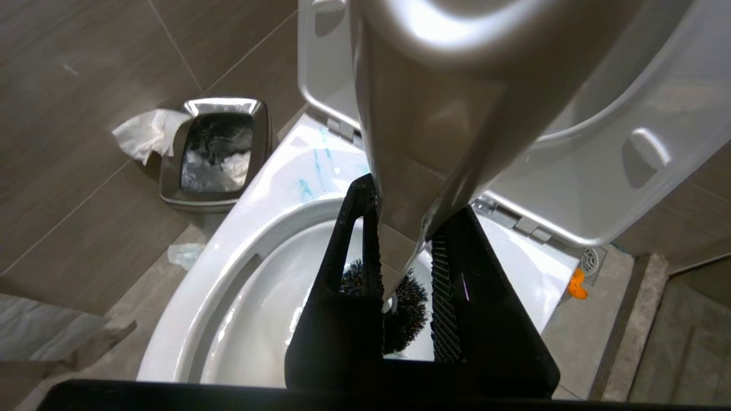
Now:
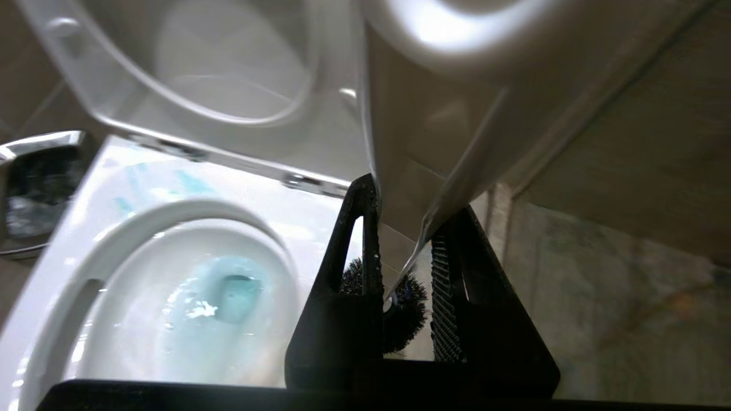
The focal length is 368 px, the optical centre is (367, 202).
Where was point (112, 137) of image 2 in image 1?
[304, 116]
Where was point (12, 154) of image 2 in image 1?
[197, 111]
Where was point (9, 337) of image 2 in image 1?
[183, 291]
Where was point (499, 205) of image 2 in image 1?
[651, 279]
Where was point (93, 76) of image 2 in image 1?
[323, 56]
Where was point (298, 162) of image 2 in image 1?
[505, 190]
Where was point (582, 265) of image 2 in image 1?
out of view
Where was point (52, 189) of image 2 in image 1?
[213, 149]
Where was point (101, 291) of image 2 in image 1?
[258, 267]
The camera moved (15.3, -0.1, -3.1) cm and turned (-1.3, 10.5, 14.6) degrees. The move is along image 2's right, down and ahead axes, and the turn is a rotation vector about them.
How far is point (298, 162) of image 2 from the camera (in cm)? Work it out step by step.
Same point in image 1: (505, 190)
Lens distortion: small
With the camera's turn undone = (505, 190) rotated by (1.3, -10.5, -14.6) degrees = (425, 158)
Parallax in x = 425 - 298 = 127 px
Pixels from centre = 425 - 367 = 58 px
Depth = (focal length × move right - pixels from centre × move ahead) / parallax = (368 × 15.3 - 58 × (-3.1)) / 127 = (5630.4 - (-179.8)) / 127 = 5810.2 / 127 = 45.7 cm
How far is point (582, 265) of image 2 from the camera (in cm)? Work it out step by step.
Same point in image 1: out of view, so can't triangulate
Estimated depth ≈ 90.2 cm
